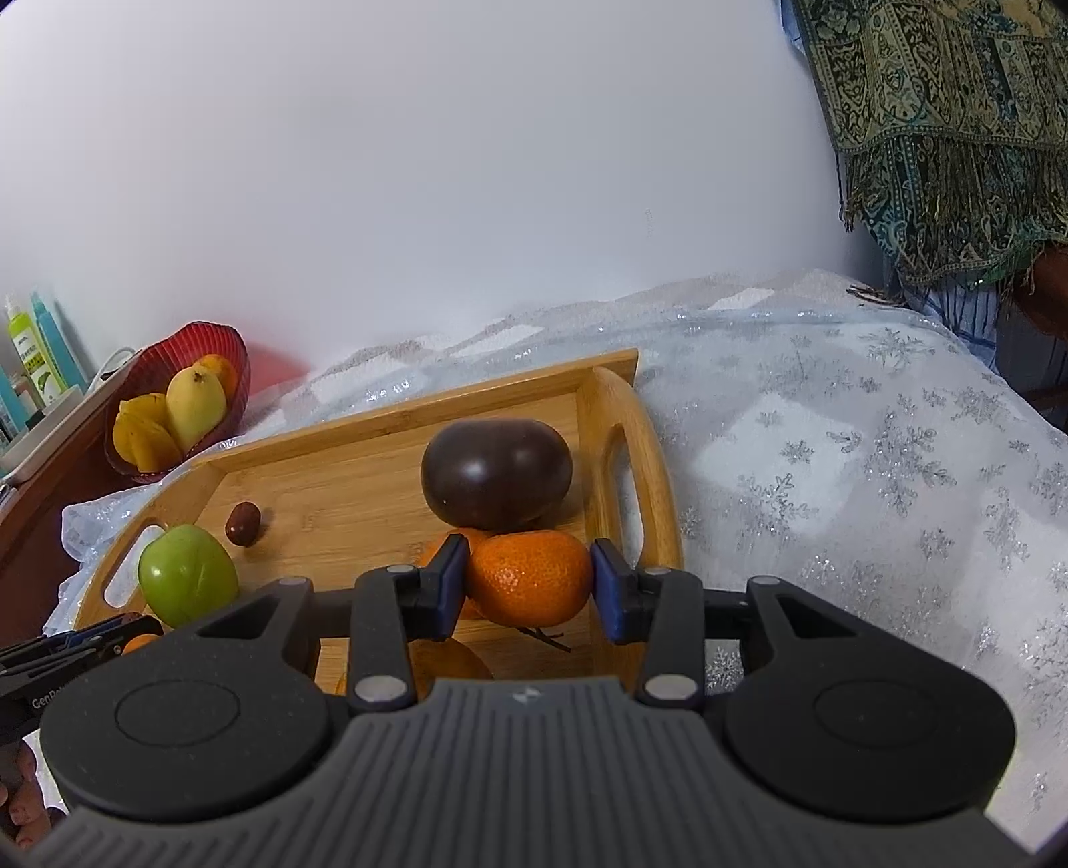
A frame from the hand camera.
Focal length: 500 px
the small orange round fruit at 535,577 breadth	30 mm
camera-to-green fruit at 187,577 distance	199 mm
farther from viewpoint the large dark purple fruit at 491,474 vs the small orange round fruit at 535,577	the large dark purple fruit
